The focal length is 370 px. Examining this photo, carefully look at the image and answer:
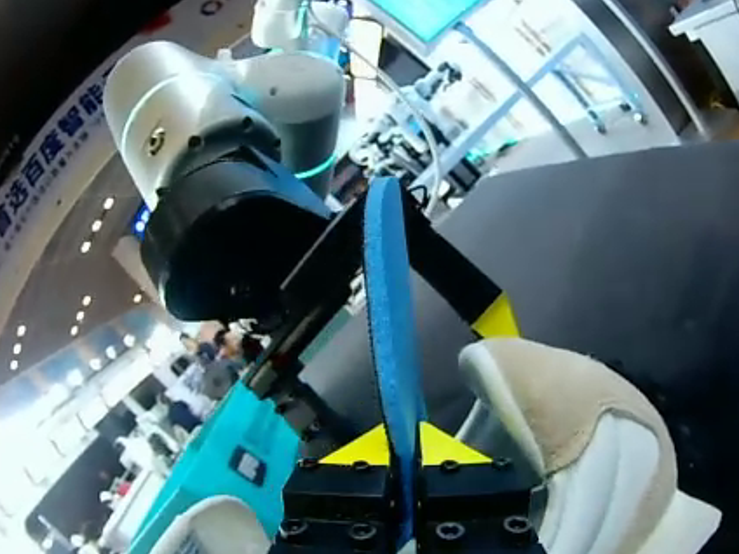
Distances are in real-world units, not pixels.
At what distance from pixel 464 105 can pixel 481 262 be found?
376.7 centimetres

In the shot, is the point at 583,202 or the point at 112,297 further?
the point at 112,297

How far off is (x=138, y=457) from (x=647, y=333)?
19.392 feet

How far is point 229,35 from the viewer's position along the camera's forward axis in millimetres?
4419

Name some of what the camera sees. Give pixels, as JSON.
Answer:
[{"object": "insole", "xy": [394, 295]}]

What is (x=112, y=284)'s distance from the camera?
215.31 inches

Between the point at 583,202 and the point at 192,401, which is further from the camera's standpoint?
the point at 192,401

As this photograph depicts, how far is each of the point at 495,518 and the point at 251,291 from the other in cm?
13.2

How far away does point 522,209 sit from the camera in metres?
0.529

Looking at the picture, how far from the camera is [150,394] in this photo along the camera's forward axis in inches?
187.92

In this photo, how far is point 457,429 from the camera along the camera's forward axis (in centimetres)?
28.4

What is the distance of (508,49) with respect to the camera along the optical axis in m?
3.129

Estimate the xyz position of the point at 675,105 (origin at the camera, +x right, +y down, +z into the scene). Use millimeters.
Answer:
(1524, -902, 1239)

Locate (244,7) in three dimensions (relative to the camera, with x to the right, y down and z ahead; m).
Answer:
(-1.983, -4.006, 4.219)

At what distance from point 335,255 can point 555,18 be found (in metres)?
3.414

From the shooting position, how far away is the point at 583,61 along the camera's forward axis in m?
2.074

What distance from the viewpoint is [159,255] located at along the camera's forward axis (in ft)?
0.391

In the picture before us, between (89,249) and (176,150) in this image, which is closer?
(176,150)
